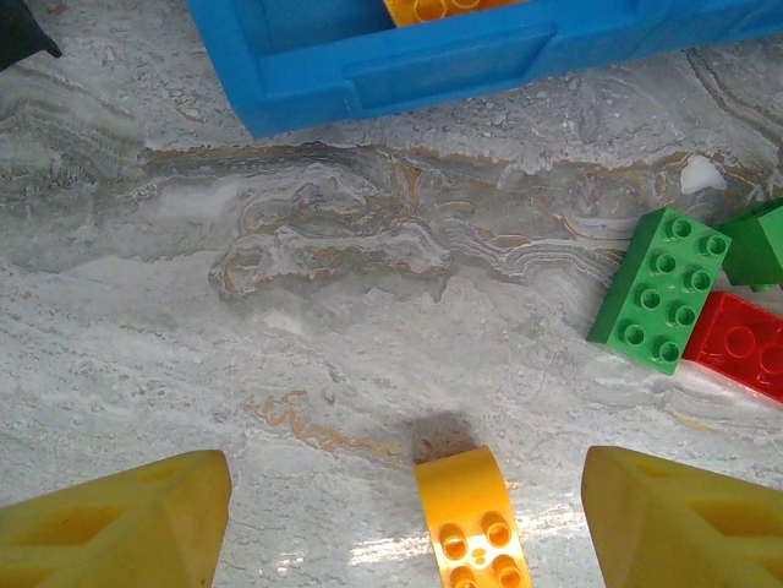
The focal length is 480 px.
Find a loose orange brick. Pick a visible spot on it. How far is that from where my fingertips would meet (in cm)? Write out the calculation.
Where the fingertips would meet: pixel (404, 475), depth ≈ 9.3 cm
Loose orange brick: pixel (471, 521), depth ≈ 17.0 cm
Ahead = object depth - fingertip depth = 17.0 - 9.3 = 7.7 cm
Right of the fingertips ≈ 2.5 cm
Down from the fingertips ≈ 4.6 cm
Distance = √(ahead² + right² + down²) = √(7.7² + 2.5² + 4.6²) = 9.3 cm
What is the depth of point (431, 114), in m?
0.215
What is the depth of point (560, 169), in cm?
21.7
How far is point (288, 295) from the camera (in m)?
0.210
